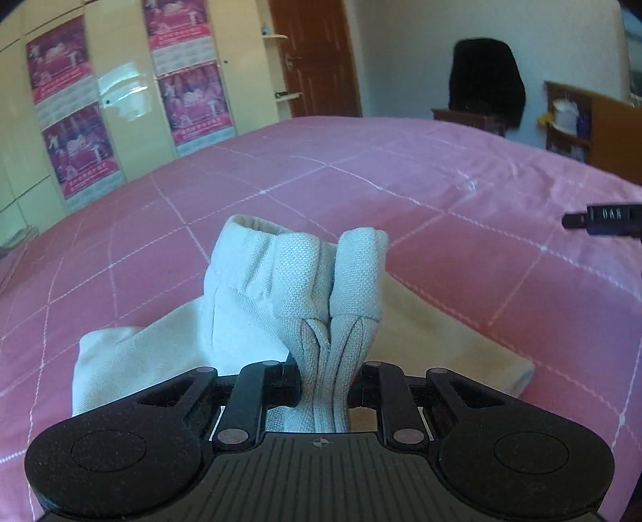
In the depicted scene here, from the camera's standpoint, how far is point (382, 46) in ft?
7.229

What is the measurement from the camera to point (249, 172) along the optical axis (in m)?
0.746

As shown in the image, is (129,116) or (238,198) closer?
(238,198)

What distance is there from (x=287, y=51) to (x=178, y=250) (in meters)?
2.472

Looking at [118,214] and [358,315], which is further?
[118,214]

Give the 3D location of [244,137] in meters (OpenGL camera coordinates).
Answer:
(-0.334, 0.610, -1.187)

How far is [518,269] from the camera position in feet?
1.024

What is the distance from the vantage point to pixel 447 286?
0.317m

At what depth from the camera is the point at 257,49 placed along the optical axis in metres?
1.552

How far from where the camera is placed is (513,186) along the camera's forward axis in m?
0.500

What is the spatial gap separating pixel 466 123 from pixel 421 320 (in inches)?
75.05

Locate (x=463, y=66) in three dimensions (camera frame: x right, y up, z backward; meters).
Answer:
(1.042, 1.540, -1.610)

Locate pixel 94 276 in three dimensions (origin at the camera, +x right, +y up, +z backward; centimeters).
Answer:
(-44.3, 0.2, -47.0)

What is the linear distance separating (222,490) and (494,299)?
320mm

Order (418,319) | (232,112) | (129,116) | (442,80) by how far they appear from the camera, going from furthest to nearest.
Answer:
(442,80) → (232,112) → (129,116) → (418,319)

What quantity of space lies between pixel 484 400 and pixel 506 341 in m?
0.209

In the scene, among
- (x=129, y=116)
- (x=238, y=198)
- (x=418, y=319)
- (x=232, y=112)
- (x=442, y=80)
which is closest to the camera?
(x=418, y=319)

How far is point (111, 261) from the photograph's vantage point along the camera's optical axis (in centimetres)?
50.3

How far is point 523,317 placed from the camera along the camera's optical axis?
259mm

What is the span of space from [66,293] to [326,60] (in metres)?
2.862

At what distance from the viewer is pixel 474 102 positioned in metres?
1.670

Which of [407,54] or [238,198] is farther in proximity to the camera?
[407,54]

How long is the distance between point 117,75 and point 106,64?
109 millimetres
